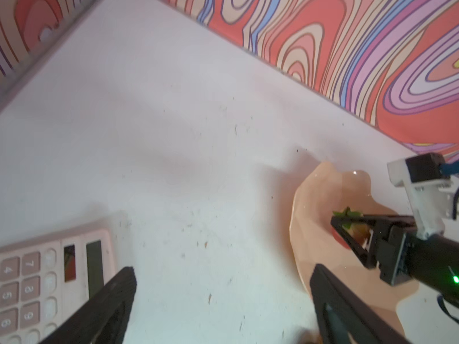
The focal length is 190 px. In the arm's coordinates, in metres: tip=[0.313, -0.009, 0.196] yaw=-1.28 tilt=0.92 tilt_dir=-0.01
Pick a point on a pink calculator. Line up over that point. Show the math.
Pink calculator: pixel (18, 288)
Where the gripper would land: (166, 266)
Gap right in the image ≈ -0.140 m
Gap up in the image ≈ -0.015 m
Image right, in the arm's axes = (cos(yaw), sin(yaw)) = (cos(-1.28), sin(-1.28)) = (0.287, -0.958)
Image up, in the arm's axes = (-sin(yaw), cos(yaw)) = (0.958, 0.287)
Move = gap right × image right + gap up × image up = -0.140 × (0.287, -0.958) + (-0.015) × (0.958, 0.287) = (-0.055, 0.130) m
Target = tip + move = (0.313, -0.009) + (-0.055, 0.130) = (0.258, 0.121) m
Length of the move = √((-0.055)² + 0.130²) = 0.141 m
Lined up before moving (within 0.02 m)? 0.141 ≥ 0.02, so no
